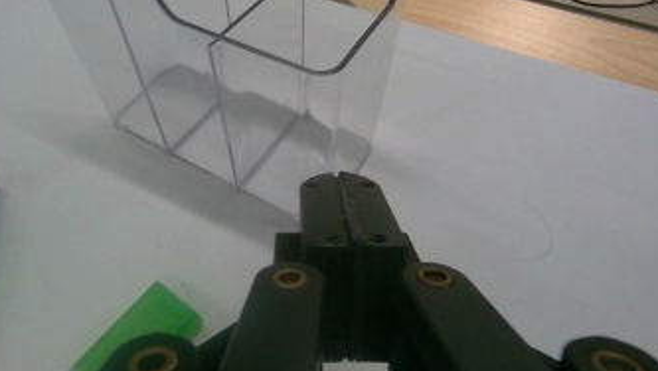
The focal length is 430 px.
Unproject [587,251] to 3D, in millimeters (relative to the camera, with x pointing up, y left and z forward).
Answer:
(-28, -110, 192)

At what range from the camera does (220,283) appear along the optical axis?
0.172 m

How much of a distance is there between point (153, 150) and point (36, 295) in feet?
0.269

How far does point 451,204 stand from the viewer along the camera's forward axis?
200mm

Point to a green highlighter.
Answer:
[131,328]

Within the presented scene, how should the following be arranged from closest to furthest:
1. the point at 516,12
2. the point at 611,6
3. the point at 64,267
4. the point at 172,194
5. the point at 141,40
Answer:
the point at 141,40
the point at 64,267
the point at 172,194
the point at 516,12
the point at 611,6

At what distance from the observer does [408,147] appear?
219 mm

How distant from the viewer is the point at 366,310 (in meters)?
0.079

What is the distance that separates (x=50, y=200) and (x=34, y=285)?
4.2 centimetres

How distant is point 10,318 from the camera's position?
157mm

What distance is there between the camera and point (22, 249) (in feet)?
0.571

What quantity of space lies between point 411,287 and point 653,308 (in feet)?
0.526

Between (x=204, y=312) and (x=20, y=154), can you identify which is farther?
(x=20, y=154)

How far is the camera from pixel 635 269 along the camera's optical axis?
0.188m

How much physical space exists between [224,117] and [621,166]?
193 mm

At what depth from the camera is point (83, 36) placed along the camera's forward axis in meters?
0.166

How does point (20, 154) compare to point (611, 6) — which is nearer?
point (20, 154)

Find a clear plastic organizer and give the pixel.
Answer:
(226,75)

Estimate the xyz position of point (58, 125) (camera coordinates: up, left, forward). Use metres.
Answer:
(0.032, 0.142, 0.215)
